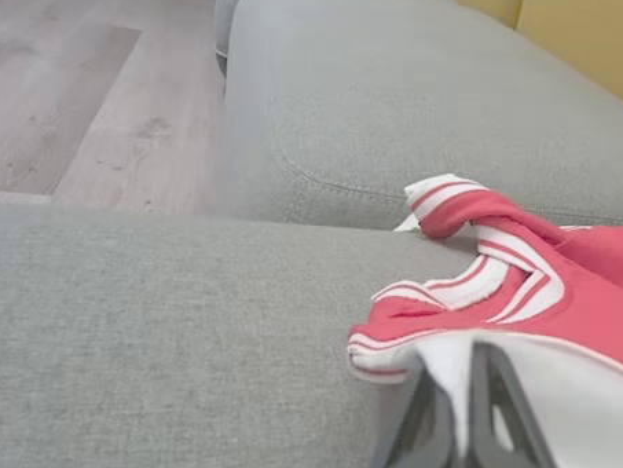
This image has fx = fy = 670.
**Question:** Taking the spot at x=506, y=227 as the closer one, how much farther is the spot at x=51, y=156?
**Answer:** In this image, the spot at x=51, y=156 is behind the spot at x=506, y=227 by roughly 96.6 cm.

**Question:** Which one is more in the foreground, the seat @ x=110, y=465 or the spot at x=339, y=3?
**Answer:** Looking at the seat @ x=110, y=465 and the spot at x=339, y=3, what sits nearer the lens is the seat @ x=110, y=465.

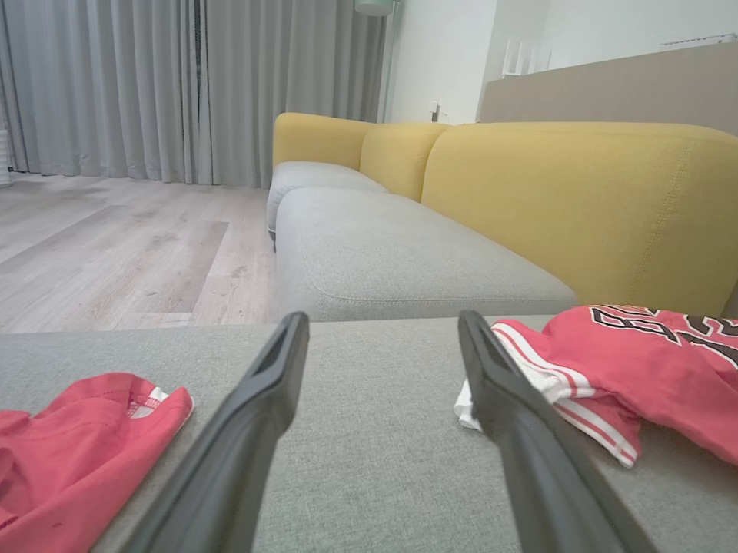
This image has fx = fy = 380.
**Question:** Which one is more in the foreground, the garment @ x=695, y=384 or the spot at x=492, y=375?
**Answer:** Looking at the garment @ x=695, y=384 and the spot at x=492, y=375, what sits nearer the lens is the spot at x=492, y=375.

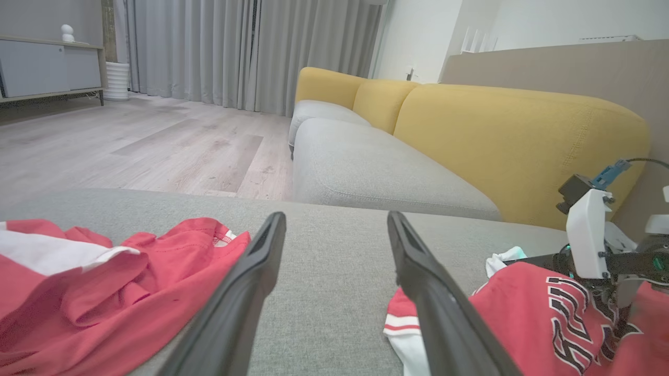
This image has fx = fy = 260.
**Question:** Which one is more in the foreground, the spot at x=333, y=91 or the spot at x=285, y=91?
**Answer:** Looking at the spot at x=333, y=91 and the spot at x=285, y=91, what sits nearer the lens is the spot at x=333, y=91.

